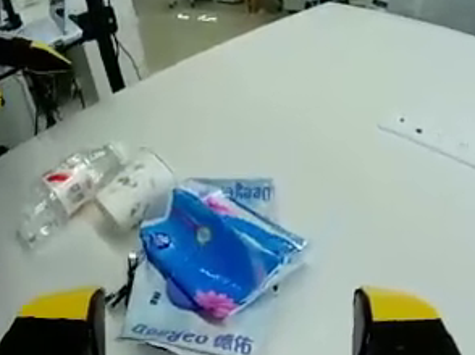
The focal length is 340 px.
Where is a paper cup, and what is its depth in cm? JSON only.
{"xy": [133, 197], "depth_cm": 33.6}
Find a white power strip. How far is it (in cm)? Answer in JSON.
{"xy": [456, 150], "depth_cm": 38.9}
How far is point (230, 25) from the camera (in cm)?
350.7
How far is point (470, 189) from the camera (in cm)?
33.0
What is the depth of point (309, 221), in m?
0.340
